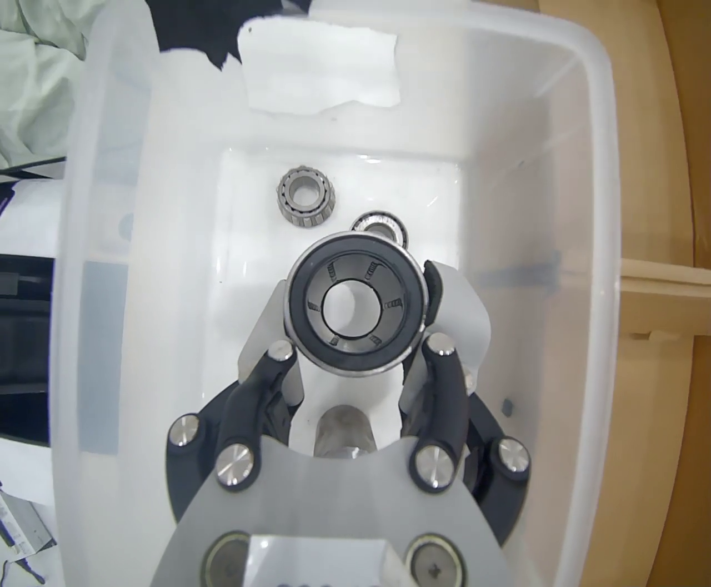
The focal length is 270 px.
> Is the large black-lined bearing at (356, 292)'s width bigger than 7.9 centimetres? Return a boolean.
False
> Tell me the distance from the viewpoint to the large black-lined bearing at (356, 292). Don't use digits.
Eighteen centimetres.
